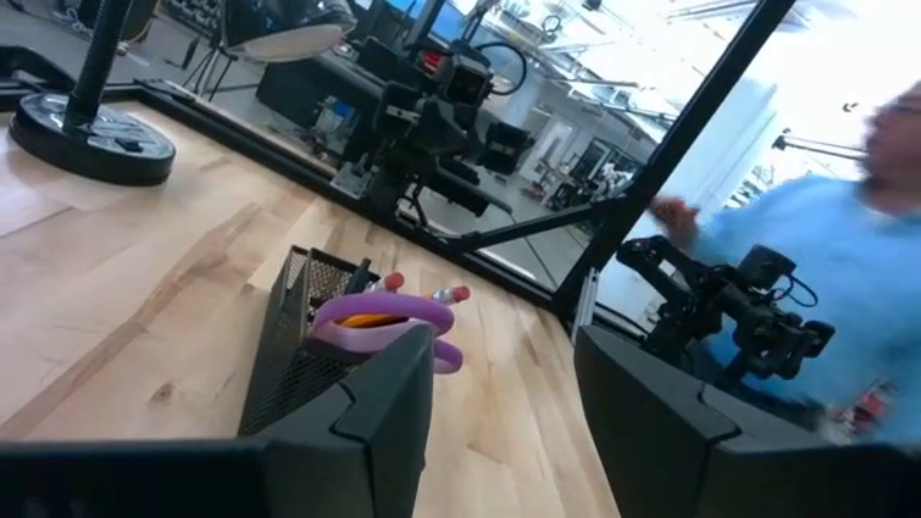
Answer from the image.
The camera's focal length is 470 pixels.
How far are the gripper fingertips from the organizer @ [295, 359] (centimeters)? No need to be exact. 16 cm
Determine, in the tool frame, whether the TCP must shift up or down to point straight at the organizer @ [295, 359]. down
